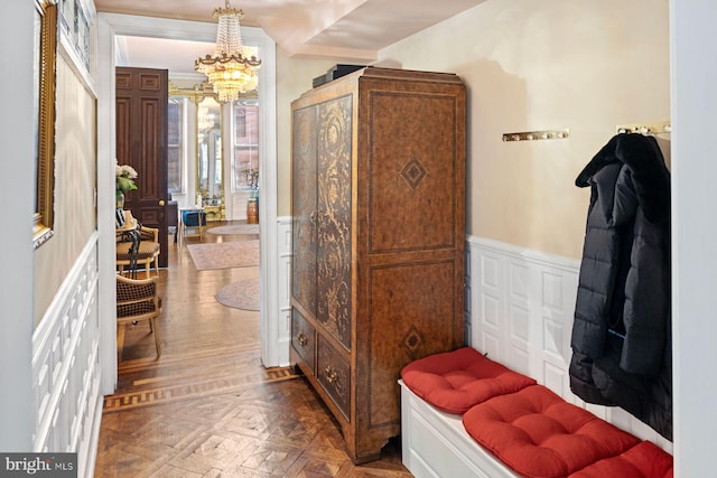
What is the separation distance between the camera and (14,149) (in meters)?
0.84

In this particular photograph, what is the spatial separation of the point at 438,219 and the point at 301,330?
1.36m

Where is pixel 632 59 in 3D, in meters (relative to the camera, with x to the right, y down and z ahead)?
(0.98, -0.64, 1.85)

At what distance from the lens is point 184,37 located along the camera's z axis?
3561mm

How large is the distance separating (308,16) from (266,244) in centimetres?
157

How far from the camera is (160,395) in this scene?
335 centimetres

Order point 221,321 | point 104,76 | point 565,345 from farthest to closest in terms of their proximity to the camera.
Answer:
point 221,321
point 104,76
point 565,345

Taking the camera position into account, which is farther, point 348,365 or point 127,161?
point 127,161

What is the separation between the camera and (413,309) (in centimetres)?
263

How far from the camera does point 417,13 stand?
2.78m

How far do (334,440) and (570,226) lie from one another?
166 centimetres

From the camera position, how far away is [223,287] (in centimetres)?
633

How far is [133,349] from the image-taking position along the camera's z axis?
4.22 m

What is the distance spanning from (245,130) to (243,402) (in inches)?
376

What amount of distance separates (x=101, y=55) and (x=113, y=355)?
1.91 m

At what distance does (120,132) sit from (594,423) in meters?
6.92

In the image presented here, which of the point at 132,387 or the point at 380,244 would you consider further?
the point at 132,387

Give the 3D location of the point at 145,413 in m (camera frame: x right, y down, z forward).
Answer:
(-1.28, 1.05, 3.11)

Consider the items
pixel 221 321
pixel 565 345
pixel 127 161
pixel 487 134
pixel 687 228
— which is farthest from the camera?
pixel 127 161

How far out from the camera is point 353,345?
8.41ft

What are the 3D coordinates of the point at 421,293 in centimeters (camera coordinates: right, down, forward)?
(32, 28, 265)

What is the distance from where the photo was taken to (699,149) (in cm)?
68
